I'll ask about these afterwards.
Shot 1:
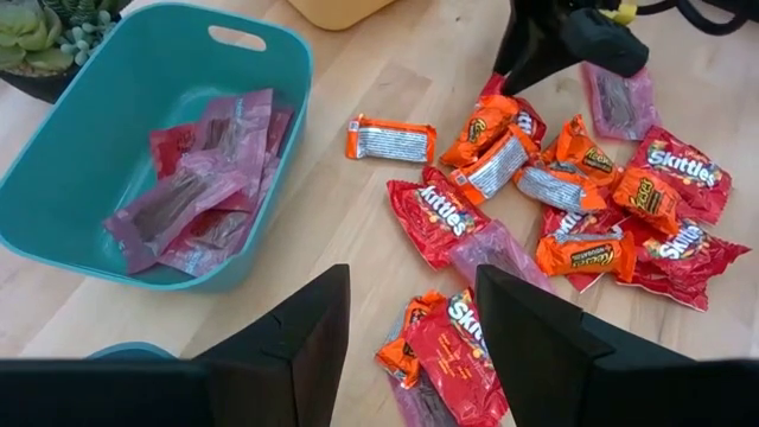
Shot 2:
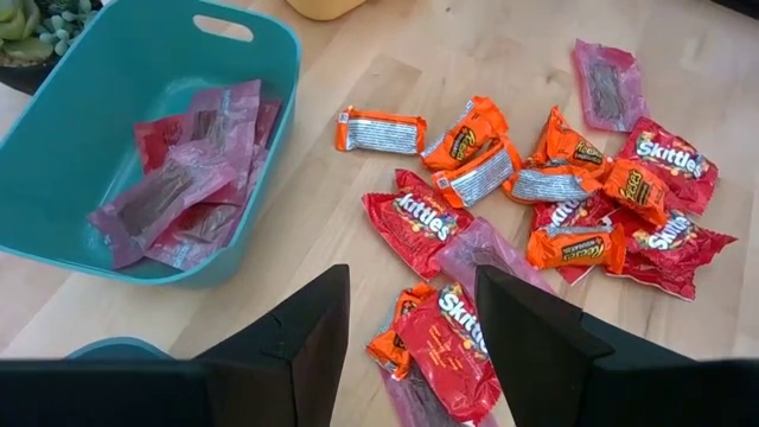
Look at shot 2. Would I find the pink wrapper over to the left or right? Left
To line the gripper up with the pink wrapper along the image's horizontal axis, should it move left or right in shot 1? Left
